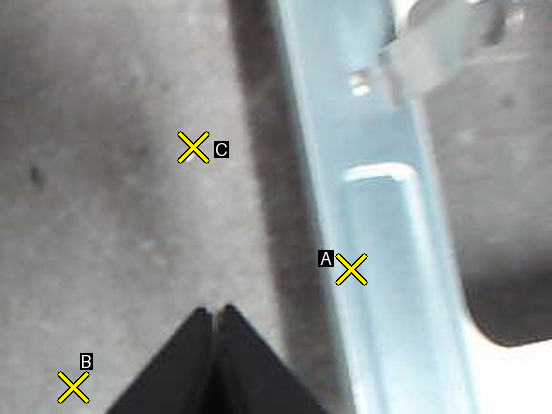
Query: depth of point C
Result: Its depth is about 224 millimetres.
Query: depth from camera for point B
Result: That's 202 millimetres.
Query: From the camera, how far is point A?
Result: Its depth is about 188 millimetres.
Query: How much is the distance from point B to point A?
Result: roughly 74 millimetres
